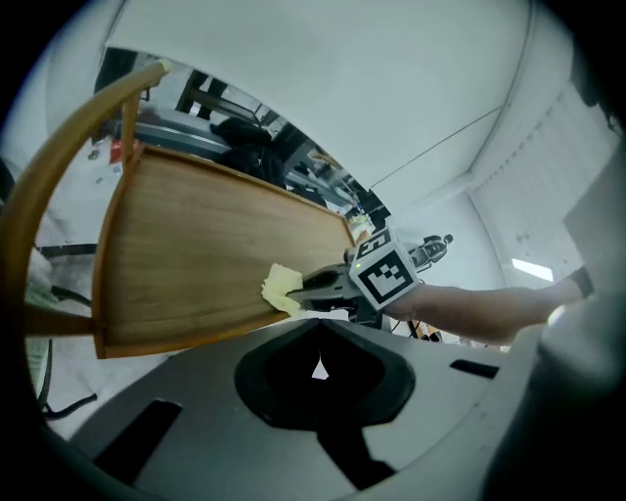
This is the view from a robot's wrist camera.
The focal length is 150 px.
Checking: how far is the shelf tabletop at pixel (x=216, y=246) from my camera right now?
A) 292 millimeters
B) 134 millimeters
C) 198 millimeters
C
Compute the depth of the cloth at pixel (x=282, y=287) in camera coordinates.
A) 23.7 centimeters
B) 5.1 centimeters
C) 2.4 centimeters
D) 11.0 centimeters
A
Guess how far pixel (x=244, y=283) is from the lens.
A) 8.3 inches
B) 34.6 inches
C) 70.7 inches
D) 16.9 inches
A
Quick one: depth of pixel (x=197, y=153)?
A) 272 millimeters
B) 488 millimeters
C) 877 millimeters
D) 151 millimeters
B
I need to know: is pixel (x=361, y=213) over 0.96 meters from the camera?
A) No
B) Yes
B
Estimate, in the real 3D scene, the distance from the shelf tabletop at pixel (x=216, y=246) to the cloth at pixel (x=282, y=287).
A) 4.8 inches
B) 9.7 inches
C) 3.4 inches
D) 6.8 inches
A
